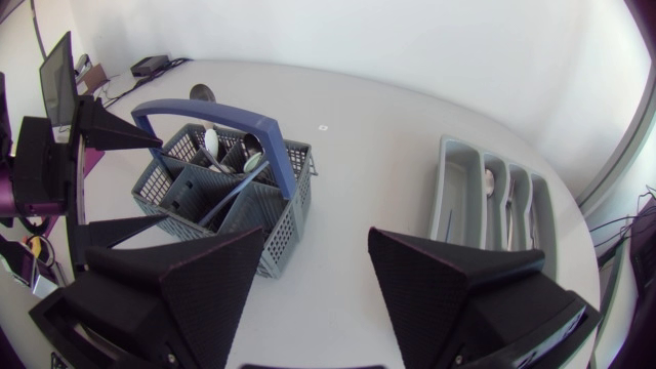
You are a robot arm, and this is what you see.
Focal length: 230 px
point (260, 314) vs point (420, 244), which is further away Point (260, 314) is the farther one.
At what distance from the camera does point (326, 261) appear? Roughly 31.1 cm from the viewpoint.
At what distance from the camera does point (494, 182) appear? The depth is 37.0 cm.
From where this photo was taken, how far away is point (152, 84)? It's about 74.5 cm away.
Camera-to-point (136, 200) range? The camera is 24.9 cm from point (136, 200).
